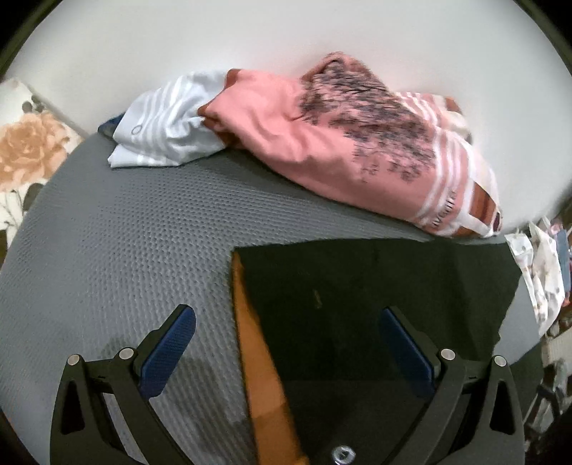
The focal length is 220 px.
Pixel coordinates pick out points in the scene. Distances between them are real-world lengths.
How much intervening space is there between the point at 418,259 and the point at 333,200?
0.13m

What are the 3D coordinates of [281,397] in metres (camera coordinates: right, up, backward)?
(-0.004, -0.104, -0.118)

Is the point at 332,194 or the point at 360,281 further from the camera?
the point at 332,194

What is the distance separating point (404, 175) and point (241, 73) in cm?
21.8

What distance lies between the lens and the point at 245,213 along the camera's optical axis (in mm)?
209

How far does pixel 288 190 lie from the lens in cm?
24.5

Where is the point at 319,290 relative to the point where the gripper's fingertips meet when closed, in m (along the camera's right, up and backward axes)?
(0.026, -0.006, -0.040)

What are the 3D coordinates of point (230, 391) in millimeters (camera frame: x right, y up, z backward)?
(-38, -103, -120)

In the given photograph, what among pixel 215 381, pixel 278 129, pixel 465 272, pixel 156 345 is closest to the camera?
pixel 156 345

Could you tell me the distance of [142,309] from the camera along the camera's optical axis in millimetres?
131

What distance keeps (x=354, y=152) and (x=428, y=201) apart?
4.73 inches

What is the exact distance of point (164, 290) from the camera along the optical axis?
14.5 centimetres

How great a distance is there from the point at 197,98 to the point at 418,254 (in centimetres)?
31.7

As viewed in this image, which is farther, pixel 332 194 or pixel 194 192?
pixel 332 194

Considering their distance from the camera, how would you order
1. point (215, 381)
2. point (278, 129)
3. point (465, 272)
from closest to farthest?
1. point (215, 381)
2. point (278, 129)
3. point (465, 272)

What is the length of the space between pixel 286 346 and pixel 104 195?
0.23 meters

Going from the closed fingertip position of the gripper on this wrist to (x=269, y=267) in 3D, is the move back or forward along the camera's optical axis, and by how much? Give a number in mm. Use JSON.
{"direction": "forward", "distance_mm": 38}

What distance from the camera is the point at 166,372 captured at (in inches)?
2.78

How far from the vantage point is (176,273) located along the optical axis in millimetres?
155

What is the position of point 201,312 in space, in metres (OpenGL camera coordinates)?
(-0.063, -0.053, -0.146)

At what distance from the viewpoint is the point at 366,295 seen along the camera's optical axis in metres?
0.18

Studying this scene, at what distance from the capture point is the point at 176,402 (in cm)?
10.2

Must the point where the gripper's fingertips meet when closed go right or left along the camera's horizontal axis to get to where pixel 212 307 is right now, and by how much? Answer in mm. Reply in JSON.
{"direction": "left", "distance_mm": 55}

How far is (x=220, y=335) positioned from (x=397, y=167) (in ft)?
0.77

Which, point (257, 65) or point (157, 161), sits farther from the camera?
point (257, 65)

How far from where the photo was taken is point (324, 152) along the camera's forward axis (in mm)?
204

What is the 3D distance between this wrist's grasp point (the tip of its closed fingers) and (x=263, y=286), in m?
0.03
